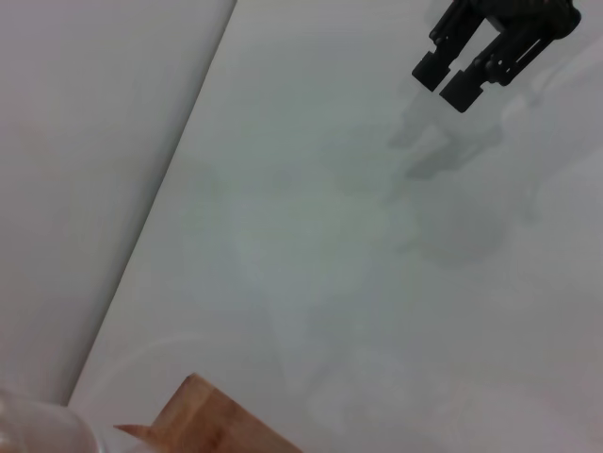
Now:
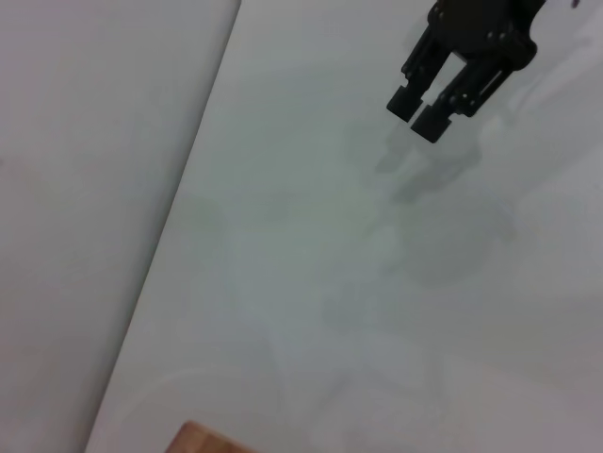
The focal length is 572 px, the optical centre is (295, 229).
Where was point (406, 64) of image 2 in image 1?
[435, 30]
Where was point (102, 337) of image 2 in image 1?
[90, 299]
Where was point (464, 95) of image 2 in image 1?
[500, 62]
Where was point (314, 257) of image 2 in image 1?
[318, 231]
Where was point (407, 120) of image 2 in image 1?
[432, 89]
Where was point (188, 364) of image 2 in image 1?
[180, 333]
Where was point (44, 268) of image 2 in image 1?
[34, 221]
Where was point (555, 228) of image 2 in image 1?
[574, 216]
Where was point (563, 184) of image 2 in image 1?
[586, 171]
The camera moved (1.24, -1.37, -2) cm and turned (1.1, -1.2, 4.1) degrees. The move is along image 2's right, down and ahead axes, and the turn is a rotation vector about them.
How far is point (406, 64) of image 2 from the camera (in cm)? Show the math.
Match in image 1: (435, 30)
Lens distortion: small
Corrected for the turn = (435, 30) rotated by (-1.1, 1.2, -4.1) degrees = (433, 31)
Disparity in y = 31 - 64 = -33 px
Pixels from centre = 31 - 229 = -198 px
Depth = (focal length * move down - pixels from centre * move ahead) / disparity = (572 * (-1.37) - (-198) * (-2)) / (-33) = (-783.64 - 396) / (-33) = -1179.64 / (-33) = 35.7 cm
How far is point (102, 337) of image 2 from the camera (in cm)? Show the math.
Match in image 1: (90, 299)
Lens distortion: small
Corrected for the turn = (90, 299) rotated by (-1.1, 1.2, -4.1) degrees = (109, 324)
Disparity in y = 324 - 337 = -13 px
Pixels from centre = 324 - 229 = 95 px
Depth = (focal length * move down - pixels from centre * move ahead) / disparity = (572 * (-1.37) - 95 * (-2)) / (-13) = (-783.64 - (-190)) / (-13) = -593.64 / (-13) = 45.7 cm
